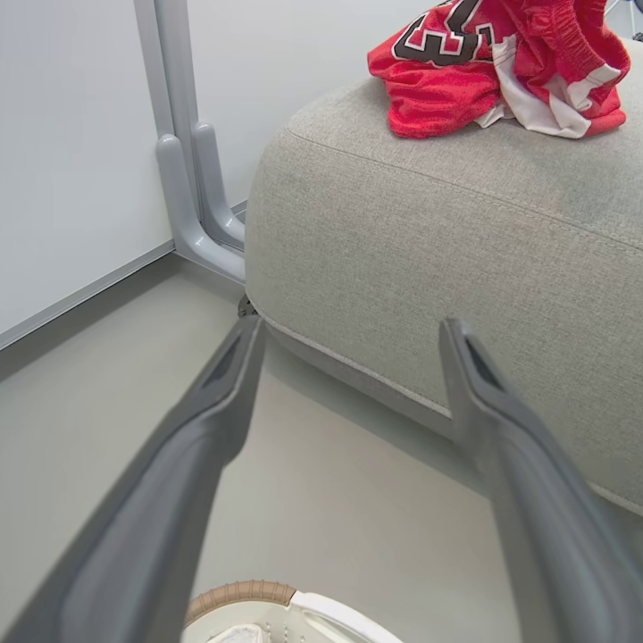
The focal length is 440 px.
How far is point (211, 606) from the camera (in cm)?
27.4
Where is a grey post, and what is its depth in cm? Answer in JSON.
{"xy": [187, 153], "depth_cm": 64.6}
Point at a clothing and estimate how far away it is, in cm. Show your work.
Pixel: (465, 80)
Opposite edges: (369, 70), (630, 70)
Size in pixels = 630 - 369 = 261 px
True size ≈ 21.3 cm
Depth = focal length * true size / size in pixels = 440 * 21.3 / 261 = 35.9 cm
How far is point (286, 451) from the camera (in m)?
0.513
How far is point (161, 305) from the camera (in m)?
0.673
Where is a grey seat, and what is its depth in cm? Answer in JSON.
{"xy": [571, 295], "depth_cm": 32.0}
